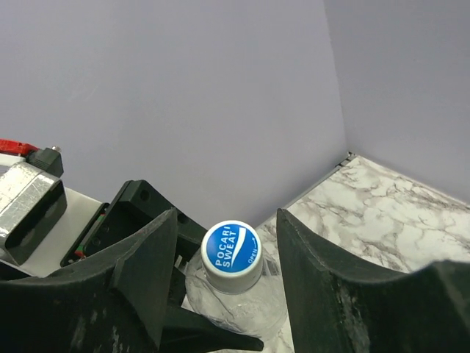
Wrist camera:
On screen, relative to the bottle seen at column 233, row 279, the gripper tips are higher.
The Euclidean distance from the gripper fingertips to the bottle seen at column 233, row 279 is 3 centimeters.
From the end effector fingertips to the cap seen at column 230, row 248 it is 2 centimeters.
